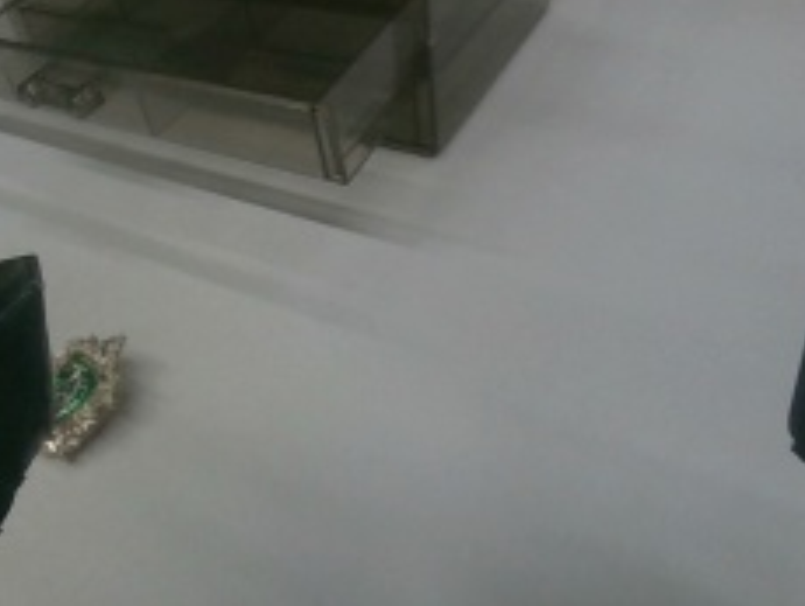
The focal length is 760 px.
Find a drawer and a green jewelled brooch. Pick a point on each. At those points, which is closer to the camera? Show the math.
Drawer: pixel (236, 61), depth ~ 31.8 cm
Green jewelled brooch: pixel (89, 366), depth ~ 22.3 cm
Depths: 22.3 < 31.8
Answer: green jewelled brooch
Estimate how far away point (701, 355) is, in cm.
21.7
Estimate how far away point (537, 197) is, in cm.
27.5
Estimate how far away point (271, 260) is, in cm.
26.8
